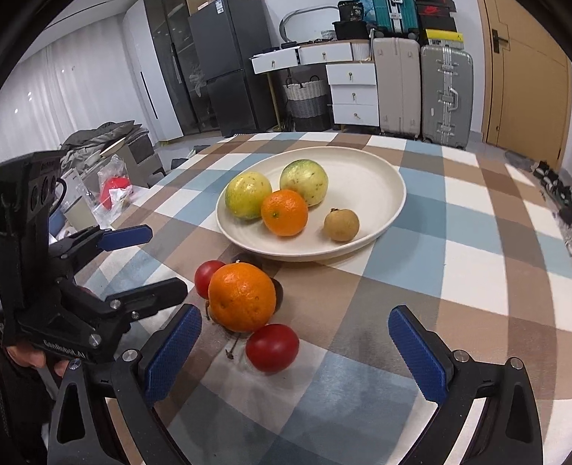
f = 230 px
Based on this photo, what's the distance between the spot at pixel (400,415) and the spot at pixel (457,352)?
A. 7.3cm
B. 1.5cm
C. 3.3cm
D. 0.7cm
A.
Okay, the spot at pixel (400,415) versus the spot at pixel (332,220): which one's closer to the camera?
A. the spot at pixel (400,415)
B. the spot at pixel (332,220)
A.
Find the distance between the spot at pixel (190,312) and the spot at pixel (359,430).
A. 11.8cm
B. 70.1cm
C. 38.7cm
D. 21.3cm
A.
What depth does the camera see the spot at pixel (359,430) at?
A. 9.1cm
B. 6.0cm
A.
